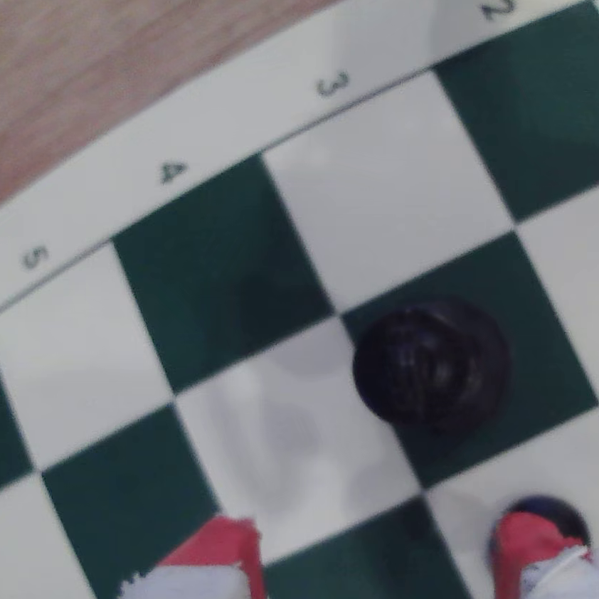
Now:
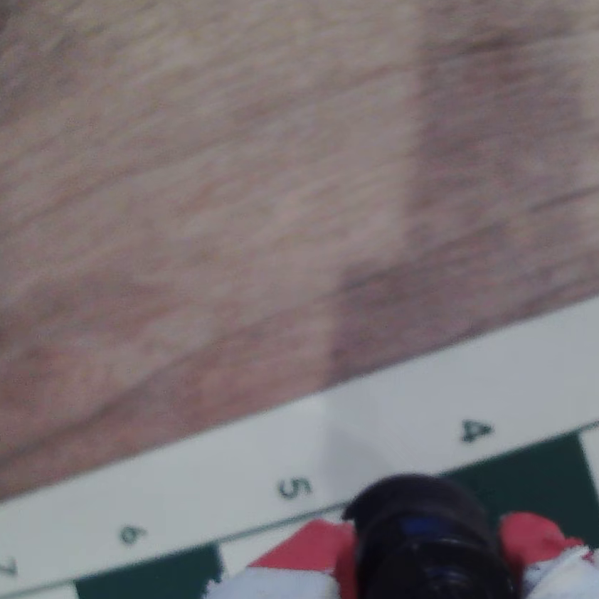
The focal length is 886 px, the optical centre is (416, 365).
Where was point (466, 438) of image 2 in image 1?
[165, 179]
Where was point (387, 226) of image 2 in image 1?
[98, 25]
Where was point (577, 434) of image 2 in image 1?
[260, 154]
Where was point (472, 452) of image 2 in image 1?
[169, 190]
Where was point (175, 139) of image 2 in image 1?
out of view
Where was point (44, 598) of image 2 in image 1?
out of view
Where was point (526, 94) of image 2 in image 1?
out of view
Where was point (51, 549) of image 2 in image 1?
out of view
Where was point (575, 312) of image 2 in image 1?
[254, 53]
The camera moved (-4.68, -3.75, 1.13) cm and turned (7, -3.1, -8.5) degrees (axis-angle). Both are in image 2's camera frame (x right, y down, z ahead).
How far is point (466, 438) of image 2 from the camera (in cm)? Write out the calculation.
Same point in image 1: (165, 179)
Lens distortion: too large to triangulate
Estimated depth ≈ 16.7 cm
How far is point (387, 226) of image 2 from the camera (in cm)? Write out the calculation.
Same point in image 1: (98, 25)
Lens distortion: too large to triangulate
Estimated depth ≈ 17.9 cm
